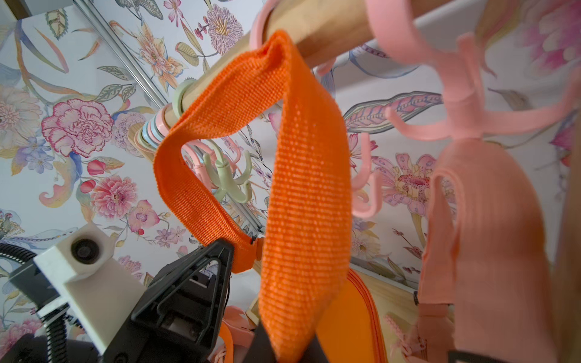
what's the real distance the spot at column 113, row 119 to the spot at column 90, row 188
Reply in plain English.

Looks like 20.9 cm.

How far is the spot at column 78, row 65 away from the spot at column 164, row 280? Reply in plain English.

76.8 cm or so.

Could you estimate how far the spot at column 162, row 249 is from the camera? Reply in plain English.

It's roughly 74.2 cm from the lens.

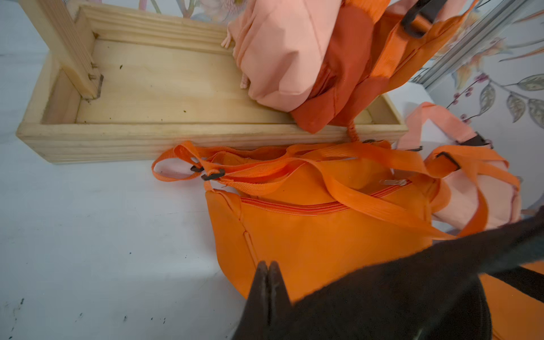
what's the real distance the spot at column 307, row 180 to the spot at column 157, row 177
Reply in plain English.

Looks like 19.4 cm.

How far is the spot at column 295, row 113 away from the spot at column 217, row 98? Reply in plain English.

15.1 cm or so.

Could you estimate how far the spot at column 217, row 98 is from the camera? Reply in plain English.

It's roughly 33.3 cm from the lens.

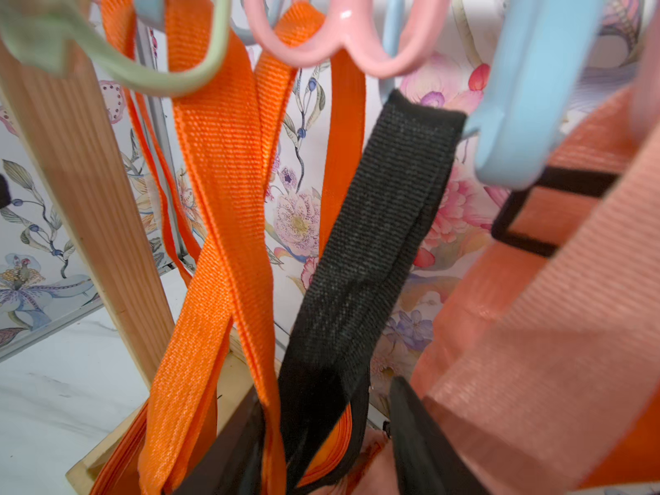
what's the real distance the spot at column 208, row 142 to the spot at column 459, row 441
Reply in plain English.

Looks like 10.3 cm.

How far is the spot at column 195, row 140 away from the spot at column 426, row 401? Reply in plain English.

9.4 cm or so.

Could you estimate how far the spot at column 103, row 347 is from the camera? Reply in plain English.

It's roughly 47.7 cm from the lens.

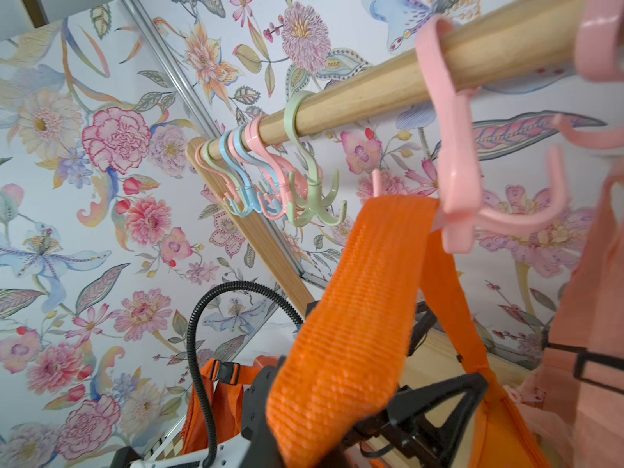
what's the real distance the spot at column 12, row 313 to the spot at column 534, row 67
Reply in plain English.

Looks like 94.9 cm.

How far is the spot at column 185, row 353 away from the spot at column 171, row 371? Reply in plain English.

6.3 cm or so.

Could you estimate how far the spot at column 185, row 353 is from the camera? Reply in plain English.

It's roughly 82.3 cm from the lens.

